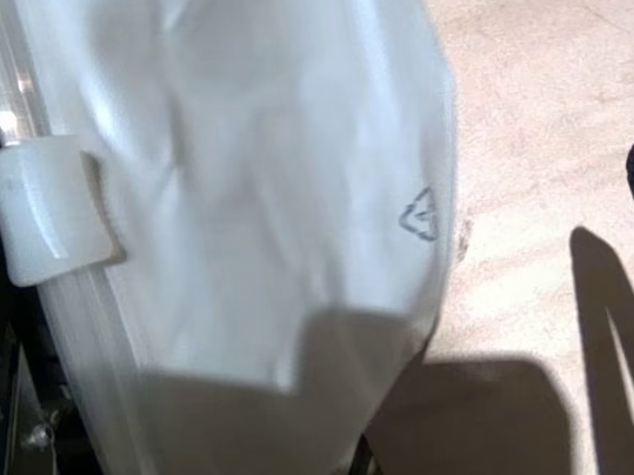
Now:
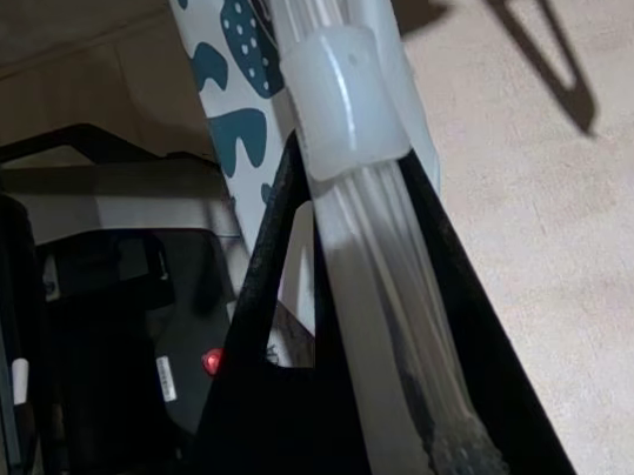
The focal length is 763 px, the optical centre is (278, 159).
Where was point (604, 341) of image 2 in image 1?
[507, 60]
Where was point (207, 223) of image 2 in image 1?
hidden
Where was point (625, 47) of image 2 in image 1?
out of view
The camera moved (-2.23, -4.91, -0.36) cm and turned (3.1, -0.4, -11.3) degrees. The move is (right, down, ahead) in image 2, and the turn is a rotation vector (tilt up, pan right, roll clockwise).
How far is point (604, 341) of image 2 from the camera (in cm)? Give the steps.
Match in image 1: (507, 60)
Lens distortion: small
Corrected for the turn = (507, 60) rotated by (-3.1, 0.4, 11.3) degrees = (523, 148)
Parallax in y = 148 - 341 = -193 px
Pixels from centre = 148 - 159 = -11 px
Depth = (focal length · move down - pixels from centre · move ahead) / parallax = (763 · (-4.91) - (-11) · (-0.36)) / (-193) = (-3746.33 - 3.96) / (-193) = -3750.29 / (-193) = 19.4 cm
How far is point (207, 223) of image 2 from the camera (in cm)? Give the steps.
Match in image 1: hidden, so can't triangulate
Depth ≈ 74.1 cm
